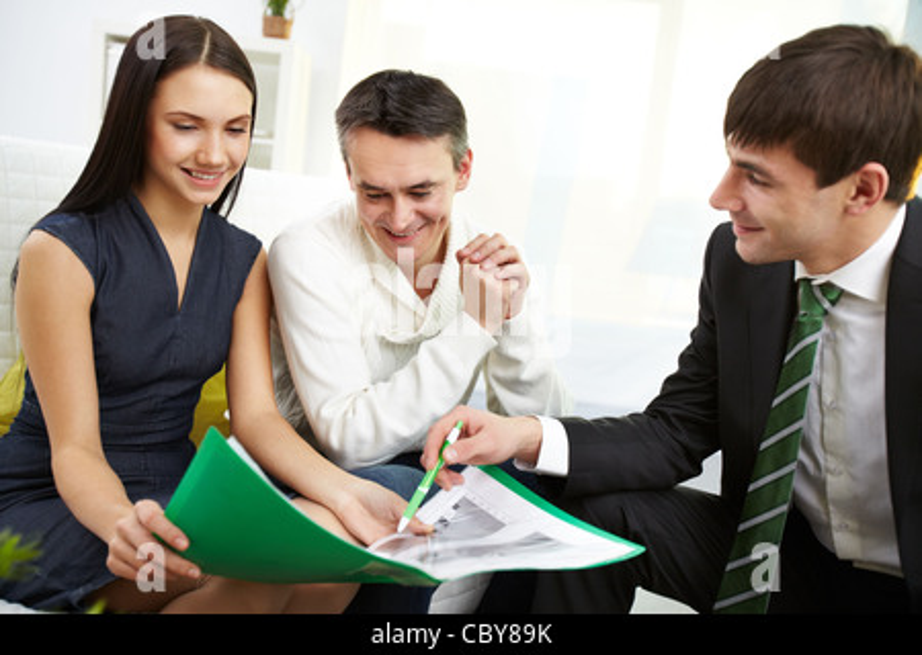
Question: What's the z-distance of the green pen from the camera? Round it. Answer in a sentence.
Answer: The depth of the green pen is 1.3 m.

